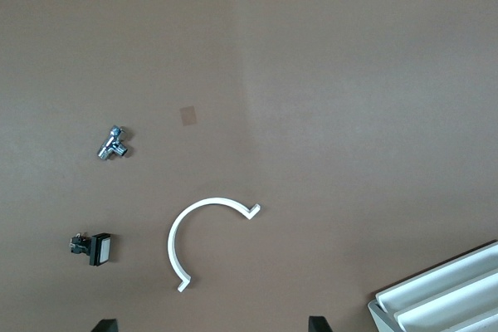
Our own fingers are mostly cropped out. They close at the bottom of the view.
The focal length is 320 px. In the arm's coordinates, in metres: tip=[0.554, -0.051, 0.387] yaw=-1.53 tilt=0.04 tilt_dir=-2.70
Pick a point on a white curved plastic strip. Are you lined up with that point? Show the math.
White curved plastic strip: pixel (250, 213)
Spot straight below the gripper: (225, 210)
Offset right in the image ≈ 0.041 m
Offset up in the image ≈ -0.003 m
Image right, in the arm's axes = (cos(yaw), sin(yaw)) = (cos(-1.53), sin(-1.53)) = (0.041, -0.999)
Image up, in the arm's axes = (-sin(yaw), cos(yaw)) = (0.999, 0.041)
Move = offset right × image right + offset up × image up = 0.041 × (0.041, -0.999) + (-0.003) × (0.999, 0.041) = (-0.001, -0.041) m
Target = tip + move = (0.554, -0.051) + (-0.001, -0.041) = (0.553, -0.092) m
Distance to move = √((-0.001)² + (-0.041)²) = 0.041 m
Lined up (within 0.02 m)? 0.041 ≥ 0.02, so no
